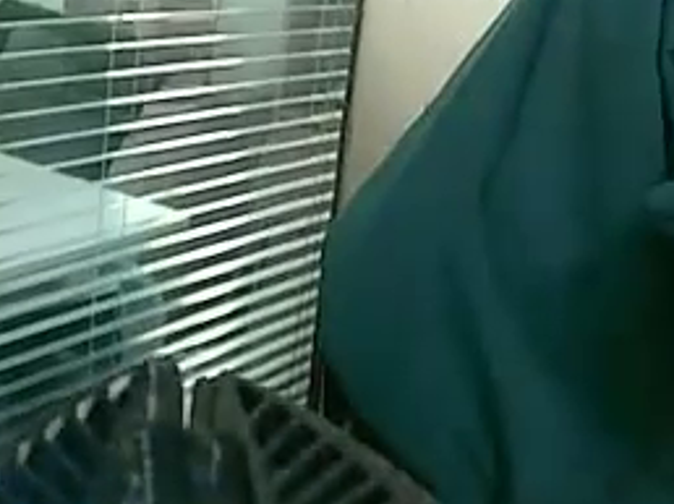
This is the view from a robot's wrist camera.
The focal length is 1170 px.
depth diff the spot at (x=173, y=280) - the spot at (x=649, y=466) (millimetres): 267
the spot at (x=137, y=225) observed depth (millimetres): 997
the spot at (x=539, y=186) camera range (millimetres): 737
the spot at (x=286, y=129) z distance from camera (millimetres): 1108
Distance (the spot at (x=649, y=466), the spot at (x=212, y=87)) (millimetres): 481
range to the spot at (x=233, y=139) (millimetres): 1058
